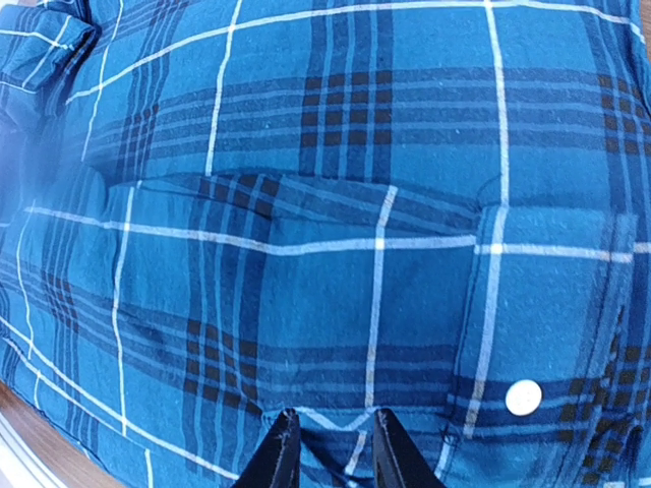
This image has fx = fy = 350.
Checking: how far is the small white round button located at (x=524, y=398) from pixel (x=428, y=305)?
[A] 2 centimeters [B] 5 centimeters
B
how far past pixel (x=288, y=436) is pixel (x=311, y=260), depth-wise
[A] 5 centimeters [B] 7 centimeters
A
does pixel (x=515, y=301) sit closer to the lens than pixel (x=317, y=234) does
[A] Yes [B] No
A
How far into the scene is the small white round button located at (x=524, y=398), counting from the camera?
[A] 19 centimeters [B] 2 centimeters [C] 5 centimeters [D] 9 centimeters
D
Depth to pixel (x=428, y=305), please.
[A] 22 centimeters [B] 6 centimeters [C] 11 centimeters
C
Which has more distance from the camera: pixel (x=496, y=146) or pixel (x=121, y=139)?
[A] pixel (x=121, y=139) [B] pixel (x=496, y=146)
A
